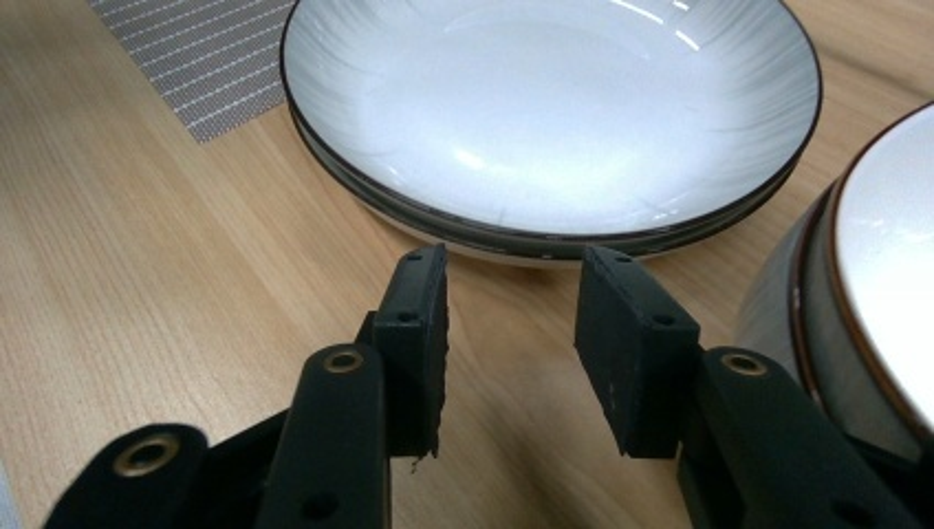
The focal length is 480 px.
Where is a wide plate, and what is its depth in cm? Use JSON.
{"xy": [551, 109], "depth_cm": 18.7}
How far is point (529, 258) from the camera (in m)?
0.124
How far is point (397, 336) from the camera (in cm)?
7.3
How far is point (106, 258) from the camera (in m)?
0.160
